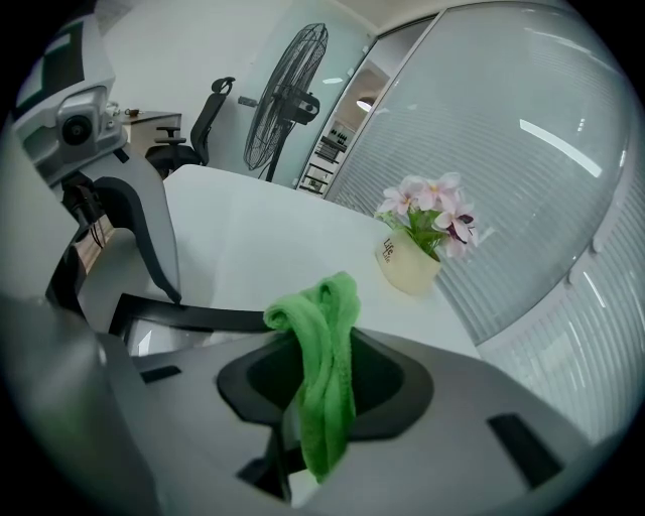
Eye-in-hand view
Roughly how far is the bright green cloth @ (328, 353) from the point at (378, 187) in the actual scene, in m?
0.707 m
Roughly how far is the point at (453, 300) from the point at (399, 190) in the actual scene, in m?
0.355 m
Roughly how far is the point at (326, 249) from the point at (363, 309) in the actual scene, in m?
0.102 m
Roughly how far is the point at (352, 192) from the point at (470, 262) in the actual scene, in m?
0.667 m
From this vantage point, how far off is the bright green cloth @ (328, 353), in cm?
8.4 cm
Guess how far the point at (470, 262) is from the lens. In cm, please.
32.6 cm
